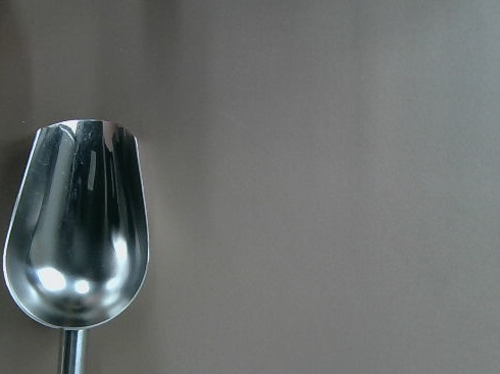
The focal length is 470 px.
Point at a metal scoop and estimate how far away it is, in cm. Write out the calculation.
Location: (76, 246)
Edge pixels: (4, 274), (128, 305)
Apparent size = sqrt((128 - 4)^2 + (305 - 274)^2) = 128 px
Actual size ≈ 8.5 cm
Distance from the camera = focal length * actual size / apparent size = 470 * 8.5 / 128 = 31.2 cm
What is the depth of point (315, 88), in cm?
35.4
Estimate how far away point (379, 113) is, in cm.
35.7
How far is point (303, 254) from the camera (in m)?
0.364
